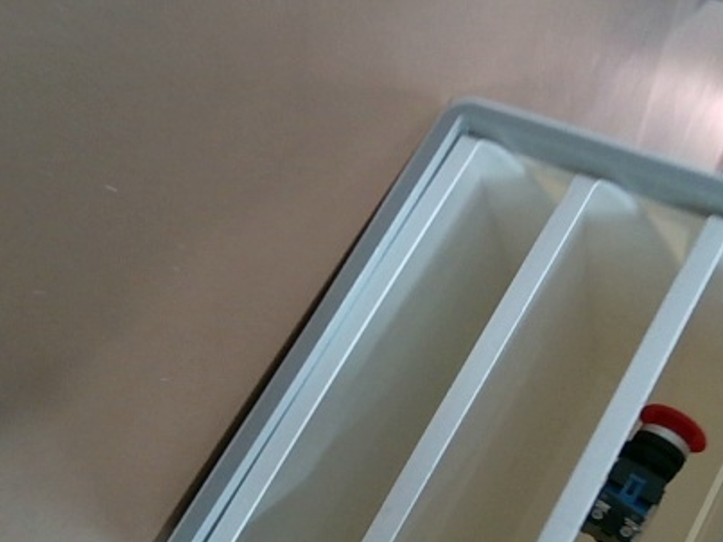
range to the surface at (612, 537) (inches): 13.1
the surface at (445, 18) distance from viewpoint (inches): 13.4
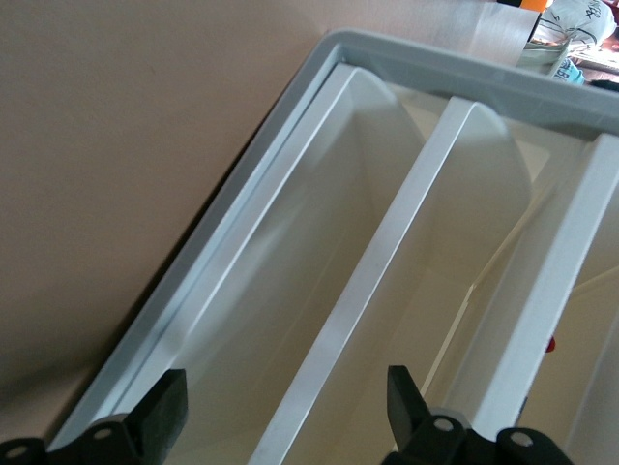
range to the surface at (122, 173) (inches): 5.5
the surface at (419, 123) distance from viewpoint (inches): 8.4
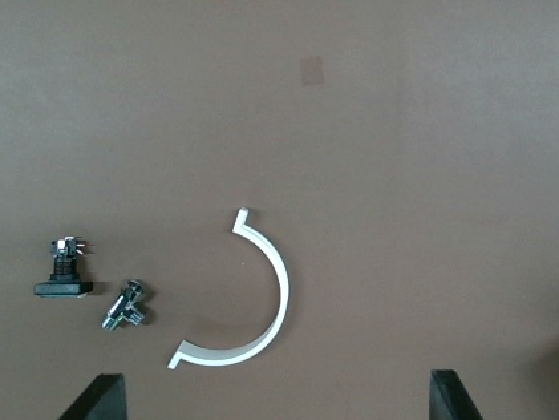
range to the surface at (449, 64) (inches): 21.1
the surface at (260, 35) distance from viewpoint (inches): 21.5
